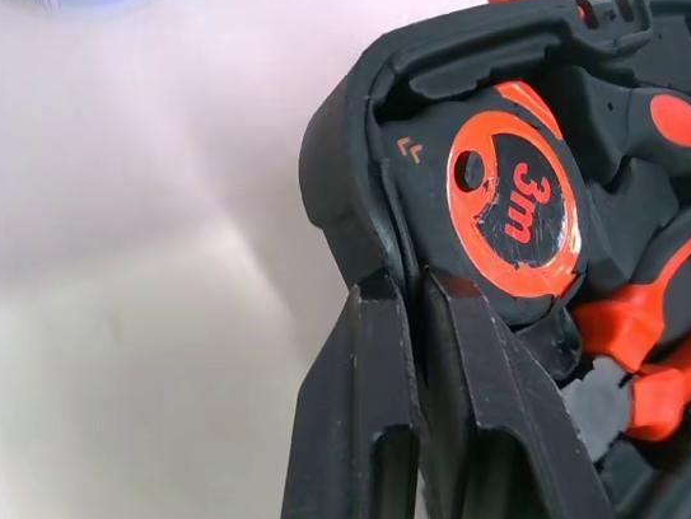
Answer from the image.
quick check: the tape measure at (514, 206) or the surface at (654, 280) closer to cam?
the tape measure at (514, 206)
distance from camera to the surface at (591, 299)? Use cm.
about 14.0 centimeters
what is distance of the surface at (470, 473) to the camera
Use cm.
about 6.2 centimeters
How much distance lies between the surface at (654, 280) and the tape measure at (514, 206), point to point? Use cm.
about 5.7 centimeters
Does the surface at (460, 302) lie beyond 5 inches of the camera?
no
